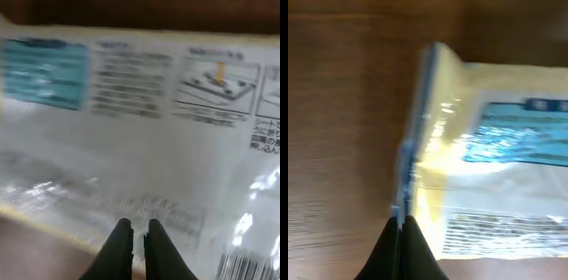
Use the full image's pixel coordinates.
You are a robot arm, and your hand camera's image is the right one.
Lining up with the package seen at 528,179 — what's the left/right and up/down move for the gripper?
[A] right by 62 millimeters, then up by 1 millimeter [B] left by 62 millimeters, then up by 1 millimeter
=> A
